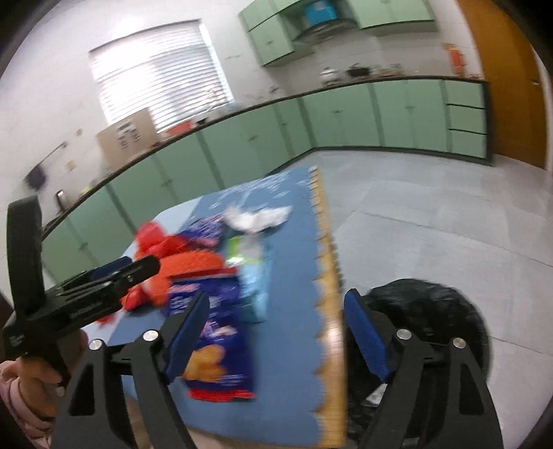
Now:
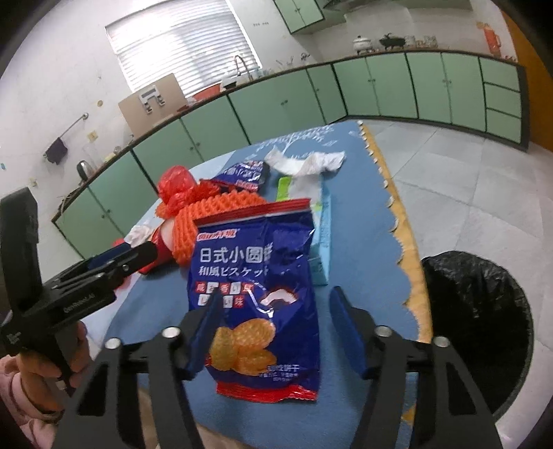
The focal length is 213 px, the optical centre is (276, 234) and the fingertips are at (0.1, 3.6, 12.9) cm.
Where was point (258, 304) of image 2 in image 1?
[212, 335]
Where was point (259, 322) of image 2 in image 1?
[215, 346]
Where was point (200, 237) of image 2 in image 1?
[169, 290]
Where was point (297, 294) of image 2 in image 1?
[236, 329]
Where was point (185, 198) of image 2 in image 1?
[159, 251]
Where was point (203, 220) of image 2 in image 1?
[170, 277]
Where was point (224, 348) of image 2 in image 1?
[191, 364]
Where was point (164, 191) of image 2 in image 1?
[142, 243]
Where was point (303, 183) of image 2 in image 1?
[251, 240]
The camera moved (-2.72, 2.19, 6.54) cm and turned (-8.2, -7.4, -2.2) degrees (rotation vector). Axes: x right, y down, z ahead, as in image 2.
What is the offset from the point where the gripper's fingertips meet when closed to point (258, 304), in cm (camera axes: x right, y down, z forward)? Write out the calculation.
In image 1: (212, 335)
Lens distortion: too large to triangulate
Depth by eye ≈ 12.0 cm
Right of the camera ≈ -1.1 cm
Down from the camera ≈ 4.1 cm
Offset = (right, down, depth) - fingertips = (-1.1, 4.1, 12.0) - (0.1, 3.6, 12.9) = (-1.2, 0.5, -0.9) cm
Would closing now pinch that exact spot? yes
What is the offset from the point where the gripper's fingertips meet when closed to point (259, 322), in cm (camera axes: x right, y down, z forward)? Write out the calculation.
In image 1: (215, 346)
Lens distortion: too large to triangulate
Depth by eye ≈ 11.3 cm
Right of the camera ≈ -1.0 cm
Down from the camera ≈ 4.9 cm
Offset = (right, down, depth) - fingertips = (-1.0, 4.9, 11.3) - (0.1, 3.6, 12.9) = (-1.1, 1.3, -1.6) cm
Would closing now pinch that exact spot? yes
